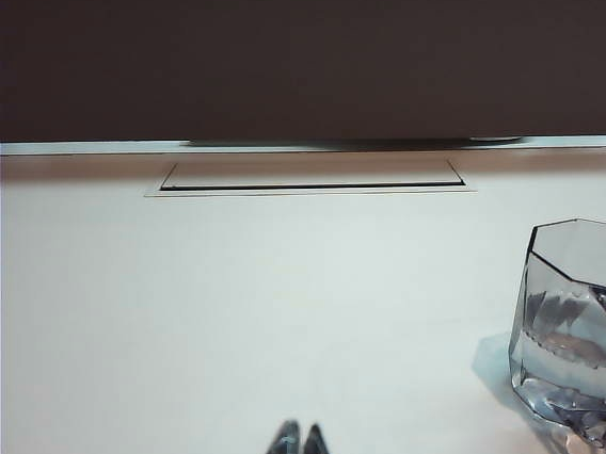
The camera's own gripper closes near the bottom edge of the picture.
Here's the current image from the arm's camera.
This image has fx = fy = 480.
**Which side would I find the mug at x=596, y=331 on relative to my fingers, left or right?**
right

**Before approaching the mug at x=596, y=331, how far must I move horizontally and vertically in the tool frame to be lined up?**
right by 126 millimetres and down by 68 millimetres

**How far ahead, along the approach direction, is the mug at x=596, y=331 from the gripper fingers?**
about 121 millimetres

